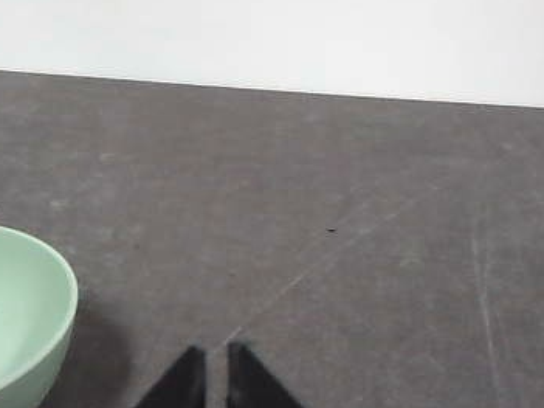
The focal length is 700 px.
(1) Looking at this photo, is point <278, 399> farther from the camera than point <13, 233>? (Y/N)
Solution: N
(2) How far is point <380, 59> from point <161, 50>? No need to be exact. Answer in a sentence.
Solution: The distance is about 221 mm.
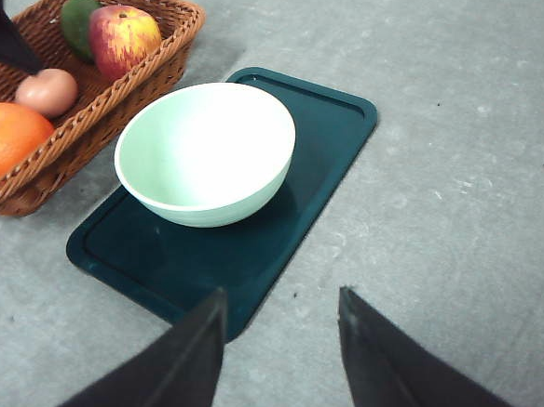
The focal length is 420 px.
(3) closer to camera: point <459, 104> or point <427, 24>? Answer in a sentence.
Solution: Point <459, 104> is nearer the lens.
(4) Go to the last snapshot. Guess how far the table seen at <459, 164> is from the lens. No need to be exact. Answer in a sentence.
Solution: I'd say 358 mm.
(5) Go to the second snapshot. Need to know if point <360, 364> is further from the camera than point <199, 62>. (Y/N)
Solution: N
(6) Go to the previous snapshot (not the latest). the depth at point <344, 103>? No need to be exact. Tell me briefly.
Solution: Roughly 716 mm from the viewpoint.
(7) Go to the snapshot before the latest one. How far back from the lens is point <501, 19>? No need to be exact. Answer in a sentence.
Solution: It's 701 mm away.
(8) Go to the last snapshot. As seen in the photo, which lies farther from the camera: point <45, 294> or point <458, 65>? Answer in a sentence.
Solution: Point <458, 65> sits farther back.
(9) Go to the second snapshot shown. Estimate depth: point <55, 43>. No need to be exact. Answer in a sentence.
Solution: That's 471 mm.
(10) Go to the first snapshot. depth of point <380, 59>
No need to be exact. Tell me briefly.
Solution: Maybe 716 mm.
